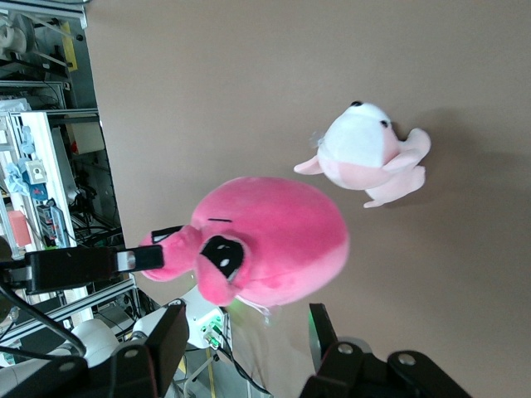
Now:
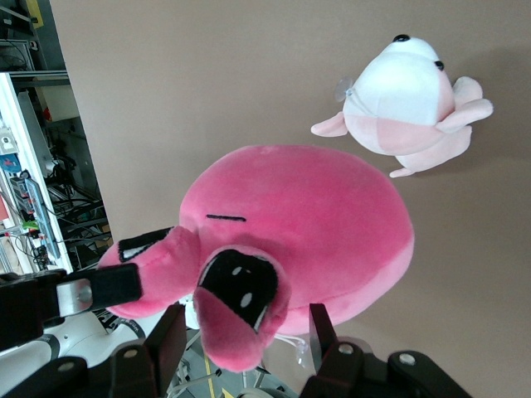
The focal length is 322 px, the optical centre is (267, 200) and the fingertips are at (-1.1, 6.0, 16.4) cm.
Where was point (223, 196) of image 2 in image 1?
[220, 207]
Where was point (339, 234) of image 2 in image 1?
[289, 233]
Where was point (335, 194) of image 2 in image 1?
[290, 209]
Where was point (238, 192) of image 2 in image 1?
[229, 205]
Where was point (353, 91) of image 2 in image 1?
[322, 141]
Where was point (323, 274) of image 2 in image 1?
[277, 258]
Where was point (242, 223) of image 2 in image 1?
[229, 223]
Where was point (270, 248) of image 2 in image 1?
[243, 237]
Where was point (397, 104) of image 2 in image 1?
[351, 151]
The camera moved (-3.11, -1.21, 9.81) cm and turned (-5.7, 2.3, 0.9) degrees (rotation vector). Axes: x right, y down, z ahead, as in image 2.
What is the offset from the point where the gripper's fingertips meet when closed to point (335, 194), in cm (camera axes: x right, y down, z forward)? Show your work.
In image 1: (290, 209)
Lens distortion: small
Corrected for the turn = (290, 209) rotated by (5.7, -2.3, -0.9) degrees = (277, 177)
Shift in x = 277 - 335 = -58 px
Pixels from centre = 277 - 267 = 10 px
Depth = (focal length * move right - pixels from centre * move ahead) / shift = (322 * (-3.11) - 10 * 9.81) / (-58) = (-1001.42 - 98.1) / (-58) = -1099.52 / (-58) = 19.0 cm
Right of the camera = (x - centre x) * depth / focal length = (335 - 267) * 19.0 / 322 = 4.0 cm
Down from the camera = (y - centre y) * depth / focal length = (194 - 200) * 19.0 / 322 = -0.4 cm
From the fingertips = (right, down, depth) - fingertips = (4.0, -0.4, 19.0) - (-1.1, 6.0, 16.4) = (5.1, -6.4, 2.6) cm
Would closing now pinch that exact spot? no
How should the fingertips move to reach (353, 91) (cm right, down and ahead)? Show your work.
In image 1: (322, 141)
Lens distortion: small
Corrected for the turn = (322, 141) rotated by (5.7, -2.3, -0.9) degrees = (309, 107)
Shift in x = 309 - 353 = -44 px
Pixels from centre = 309 - 267 = 42 px
Depth = (focal length * move right - pixels from centre * move ahead) / shift = (322 * (-3.11) - 42 * 9.81) / (-44) = (-1001.42 - 412.02) / (-44) = -1413.44 / (-44) = 32.1 cm
Right of the camera = (x - centre x) * depth / focal length = (353 - 267) * 32.1 / 322 = 8.6 cm
Down from the camera = (y - centre y) * depth / focal length = (91 - 200) * 32.1 / 322 = -10.9 cm
From the fingertips = (right, down, depth) - fingertips = (8.6, -10.9, 32.1) - (-1.1, 6.0, 16.4) = (9.7, -16.9, 15.7) cm
Would closing now pinch that exact spot? no
